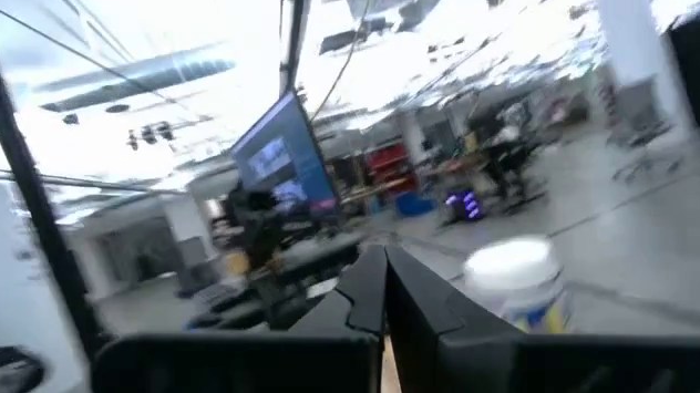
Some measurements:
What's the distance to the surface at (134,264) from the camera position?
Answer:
About 479 centimetres from the camera.
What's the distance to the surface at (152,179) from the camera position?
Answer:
About 468 centimetres from the camera.
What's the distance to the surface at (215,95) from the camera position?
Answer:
About 462 centimetres from the camera.
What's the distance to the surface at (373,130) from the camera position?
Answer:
About 548 centimetres from the camera.
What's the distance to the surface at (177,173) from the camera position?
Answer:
About 472 centimetres from the camera.
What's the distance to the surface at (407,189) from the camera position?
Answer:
About 576 centimetres from the camera.
